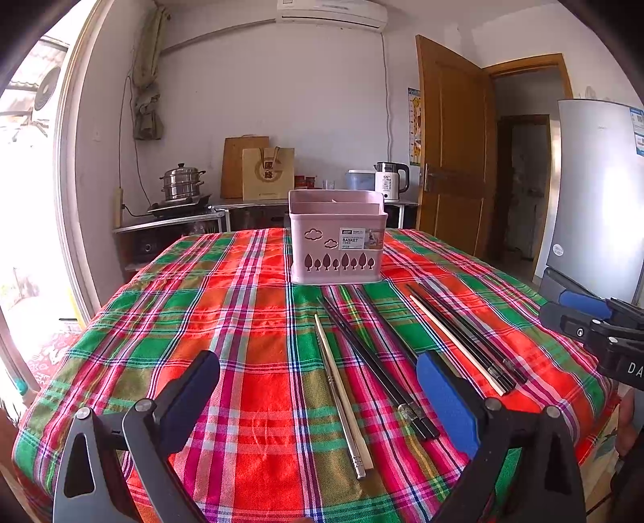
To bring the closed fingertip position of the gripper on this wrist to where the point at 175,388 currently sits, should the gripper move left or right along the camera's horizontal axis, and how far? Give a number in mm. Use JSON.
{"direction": "left", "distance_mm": 51}

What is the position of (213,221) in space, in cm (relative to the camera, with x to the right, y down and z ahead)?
(-59.3, -34.0, 126.9)

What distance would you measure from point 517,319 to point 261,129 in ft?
5.768

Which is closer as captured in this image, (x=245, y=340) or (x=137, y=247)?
(x=245, y=340)

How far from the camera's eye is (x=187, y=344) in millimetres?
240

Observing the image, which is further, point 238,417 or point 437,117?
point 437,117

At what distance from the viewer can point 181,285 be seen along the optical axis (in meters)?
0.364

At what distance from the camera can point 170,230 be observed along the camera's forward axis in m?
1.272

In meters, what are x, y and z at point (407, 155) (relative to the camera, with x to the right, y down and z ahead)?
(0.692, -0.991, 1.681)

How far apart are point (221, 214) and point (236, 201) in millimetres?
211

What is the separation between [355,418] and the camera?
0.554ft

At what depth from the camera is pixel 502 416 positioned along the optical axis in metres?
0.055

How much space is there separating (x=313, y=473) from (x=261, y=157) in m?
1.474

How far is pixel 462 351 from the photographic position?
9.09 inches

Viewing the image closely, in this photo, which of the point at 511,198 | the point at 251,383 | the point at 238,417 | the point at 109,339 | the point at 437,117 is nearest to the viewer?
the point at 238,417

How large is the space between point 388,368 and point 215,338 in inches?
7.25

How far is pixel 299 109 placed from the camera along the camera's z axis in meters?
1.431

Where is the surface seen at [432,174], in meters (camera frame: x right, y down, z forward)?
(0.708, -0.668, 1.328)

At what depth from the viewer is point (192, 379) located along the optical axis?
0.080 m

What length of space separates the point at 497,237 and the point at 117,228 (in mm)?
3983

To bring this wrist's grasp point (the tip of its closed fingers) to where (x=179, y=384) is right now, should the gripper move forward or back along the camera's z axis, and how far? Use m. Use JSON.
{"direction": "back", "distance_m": 0.056}

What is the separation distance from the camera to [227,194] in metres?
1.530

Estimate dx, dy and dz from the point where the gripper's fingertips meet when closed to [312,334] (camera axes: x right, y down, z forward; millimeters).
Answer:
(-7, 23, 136)

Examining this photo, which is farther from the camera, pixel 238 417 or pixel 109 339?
pixel 109 339

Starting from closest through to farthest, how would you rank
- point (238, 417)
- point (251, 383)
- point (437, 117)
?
1. point (238, 417)
2. point (251, 383)
3. point (437, 117)

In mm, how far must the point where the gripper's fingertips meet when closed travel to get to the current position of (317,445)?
82

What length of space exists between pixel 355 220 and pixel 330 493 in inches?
12.89
